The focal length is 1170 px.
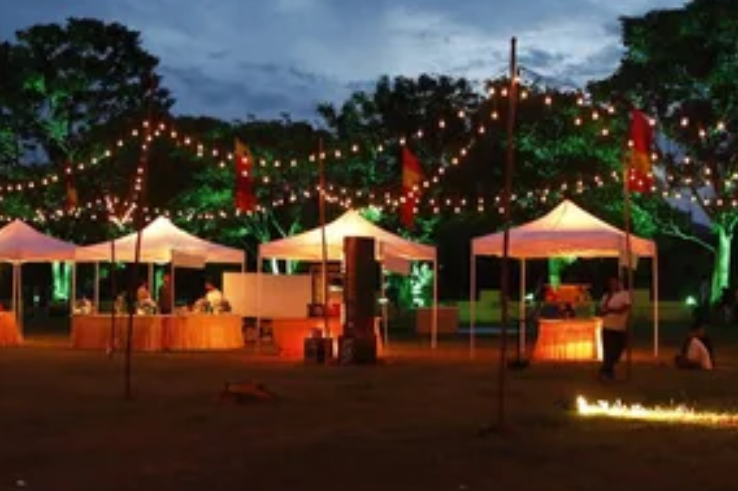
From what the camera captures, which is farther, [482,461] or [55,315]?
[55,315]

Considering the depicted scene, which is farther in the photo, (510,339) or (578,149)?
(578,149)

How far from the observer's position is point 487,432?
377 inches

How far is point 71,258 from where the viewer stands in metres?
23.7

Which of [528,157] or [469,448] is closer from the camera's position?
[469,448]

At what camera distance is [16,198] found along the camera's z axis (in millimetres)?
37868

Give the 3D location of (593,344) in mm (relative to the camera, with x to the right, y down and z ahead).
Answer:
(3665, 1610, 18896)

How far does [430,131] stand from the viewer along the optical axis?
3761 cm

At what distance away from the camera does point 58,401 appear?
12568mm

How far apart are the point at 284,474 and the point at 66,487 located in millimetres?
1394

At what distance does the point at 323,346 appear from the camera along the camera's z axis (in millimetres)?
18112

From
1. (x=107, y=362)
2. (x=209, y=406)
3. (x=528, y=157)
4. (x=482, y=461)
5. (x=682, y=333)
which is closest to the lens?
(x=482, y=461)

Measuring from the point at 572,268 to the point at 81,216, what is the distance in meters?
18.3

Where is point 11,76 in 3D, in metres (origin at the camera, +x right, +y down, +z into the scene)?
(-11.63, -5.51, 38.70)

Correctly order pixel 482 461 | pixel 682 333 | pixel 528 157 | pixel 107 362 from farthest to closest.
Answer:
1. pixel 528 157
2. pixel 682 333
3. pixel 107 362
4. pixel 482 461

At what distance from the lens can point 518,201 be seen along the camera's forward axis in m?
29.7

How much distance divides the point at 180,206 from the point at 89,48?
6115 millimetres

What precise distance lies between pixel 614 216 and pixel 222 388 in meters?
22.6

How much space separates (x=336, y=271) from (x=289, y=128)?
1904 centimetres

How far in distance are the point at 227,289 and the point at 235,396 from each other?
1016cm

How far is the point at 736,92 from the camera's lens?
1329 inches

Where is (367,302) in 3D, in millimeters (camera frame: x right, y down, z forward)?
(-15, 882, 18026)

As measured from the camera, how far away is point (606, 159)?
33136mm
